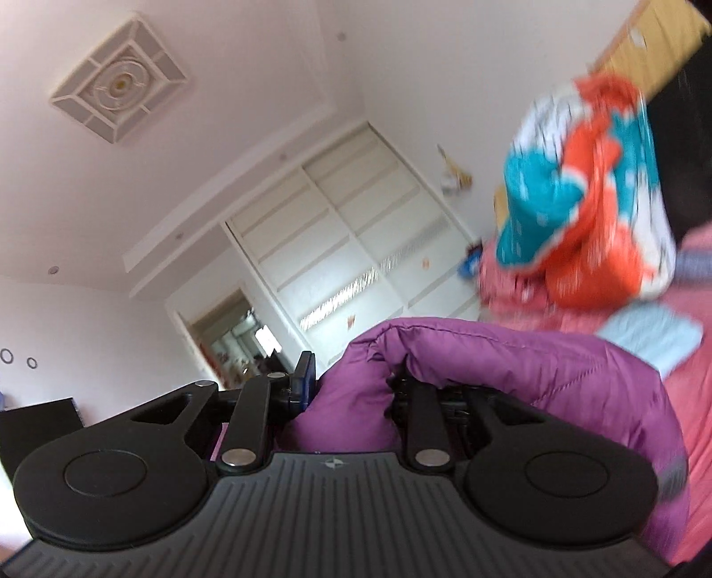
| distance the surface at x=339, y=99 to the surface at x=423, y=143 (meters) | 0.8 |
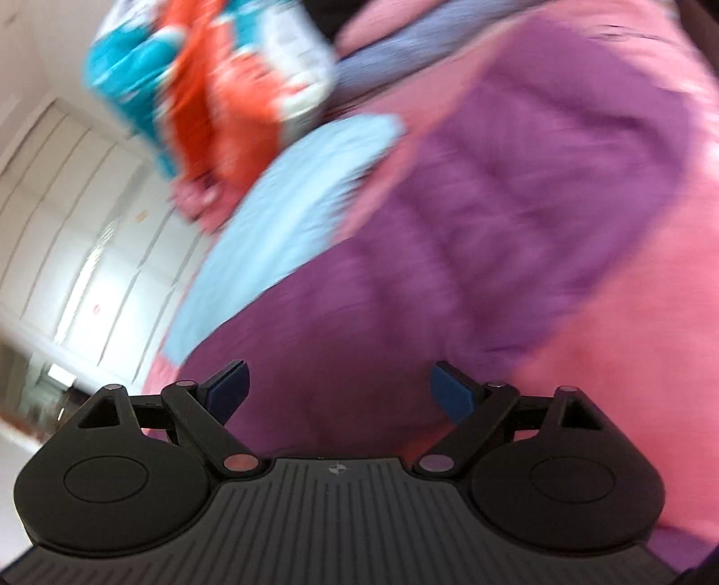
| distance the surface at x=104, y=302 to the surface at x=140, y=156 (meters) | 1.0 |
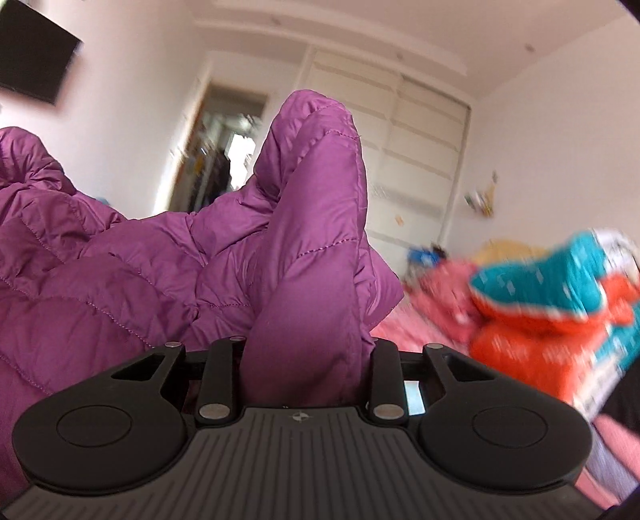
| distance the surface at x=189, y=106 to the surface at x=516, y=107 (meters) | 3.2 |
